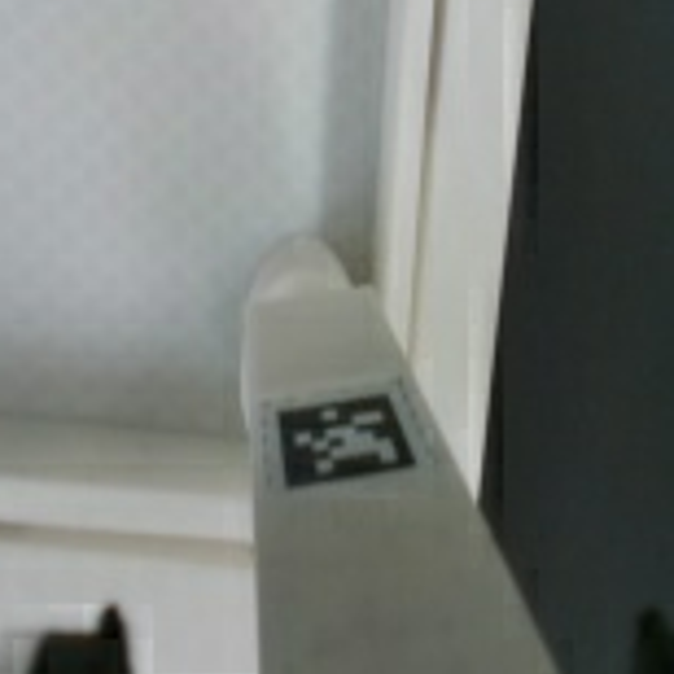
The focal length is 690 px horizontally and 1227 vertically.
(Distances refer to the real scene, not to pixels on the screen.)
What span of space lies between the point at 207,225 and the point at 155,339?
23 millimetres

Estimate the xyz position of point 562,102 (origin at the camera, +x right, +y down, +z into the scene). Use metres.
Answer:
(0.065, -0.038, 0.200)

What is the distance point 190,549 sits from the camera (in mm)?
177

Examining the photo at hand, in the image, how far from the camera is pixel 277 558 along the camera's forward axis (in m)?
0.09

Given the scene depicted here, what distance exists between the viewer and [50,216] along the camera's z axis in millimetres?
185

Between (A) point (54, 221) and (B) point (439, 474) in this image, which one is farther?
(A) point (54, 221)

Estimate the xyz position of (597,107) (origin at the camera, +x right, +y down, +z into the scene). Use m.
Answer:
(0.076, -0.038, 0.201)

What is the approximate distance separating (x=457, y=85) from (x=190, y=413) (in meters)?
0.09

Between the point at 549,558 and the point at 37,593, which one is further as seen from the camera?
the point at 549,558

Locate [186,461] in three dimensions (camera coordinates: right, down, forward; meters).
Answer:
(-0.040, 0.019, 0.186)

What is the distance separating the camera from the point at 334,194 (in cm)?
19.3

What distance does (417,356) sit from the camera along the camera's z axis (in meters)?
0.18

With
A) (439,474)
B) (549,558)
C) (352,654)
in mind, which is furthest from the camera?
(549,558)

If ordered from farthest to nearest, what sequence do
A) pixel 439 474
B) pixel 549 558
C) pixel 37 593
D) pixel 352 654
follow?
pixel 549 558 → pixel 37 593 → pixel 439 474 → pixel 352 654

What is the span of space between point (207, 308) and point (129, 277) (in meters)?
0.02

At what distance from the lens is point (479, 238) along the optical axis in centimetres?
17.2

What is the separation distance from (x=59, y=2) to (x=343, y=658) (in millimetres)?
143

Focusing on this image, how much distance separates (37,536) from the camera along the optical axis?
17.1cm

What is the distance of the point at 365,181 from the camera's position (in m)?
0.19

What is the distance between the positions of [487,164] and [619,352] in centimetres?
7.1

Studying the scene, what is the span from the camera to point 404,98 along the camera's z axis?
165 mm

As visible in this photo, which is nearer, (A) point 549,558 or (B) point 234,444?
(B) point 234,444

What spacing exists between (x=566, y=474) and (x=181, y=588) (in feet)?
0.39
